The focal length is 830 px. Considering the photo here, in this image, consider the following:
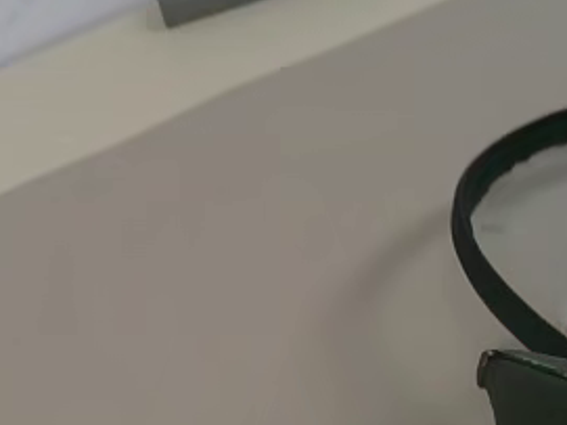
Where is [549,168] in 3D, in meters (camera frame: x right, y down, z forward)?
(0.094, -0.015, 0.318)

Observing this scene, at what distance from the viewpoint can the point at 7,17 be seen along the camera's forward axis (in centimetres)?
61.7

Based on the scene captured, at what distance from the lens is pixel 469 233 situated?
25.6 centimetres

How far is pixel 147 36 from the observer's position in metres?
0.54

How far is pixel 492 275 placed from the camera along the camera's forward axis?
0.24 metres

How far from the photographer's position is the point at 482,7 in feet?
1.46

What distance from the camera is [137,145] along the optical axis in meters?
0.42

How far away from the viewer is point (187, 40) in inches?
20.32

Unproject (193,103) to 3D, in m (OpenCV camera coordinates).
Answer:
(-0.048, -0.057, 0.441)

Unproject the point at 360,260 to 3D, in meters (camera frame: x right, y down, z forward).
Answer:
(0.026, 0.017, 0.297)

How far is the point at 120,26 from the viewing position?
568 mm

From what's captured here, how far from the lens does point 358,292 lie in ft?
0.93
